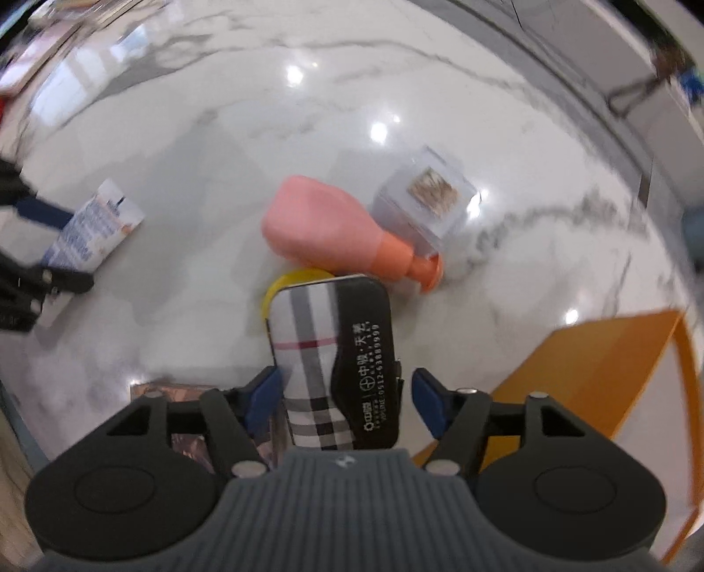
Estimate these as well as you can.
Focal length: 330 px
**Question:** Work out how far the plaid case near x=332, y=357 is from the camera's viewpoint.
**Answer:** 0.132 meters

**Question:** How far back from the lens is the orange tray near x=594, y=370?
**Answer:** 0.135 meters

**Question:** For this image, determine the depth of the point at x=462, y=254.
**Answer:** 0.215 meters

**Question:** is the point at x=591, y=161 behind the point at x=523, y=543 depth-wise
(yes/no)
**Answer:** yes

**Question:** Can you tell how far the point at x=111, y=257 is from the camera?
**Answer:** 0.185 meters

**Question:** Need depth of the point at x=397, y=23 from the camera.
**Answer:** 0.251 meters

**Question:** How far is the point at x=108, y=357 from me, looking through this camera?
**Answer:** 0.175 meters

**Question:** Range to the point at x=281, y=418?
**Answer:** 0.185 meters

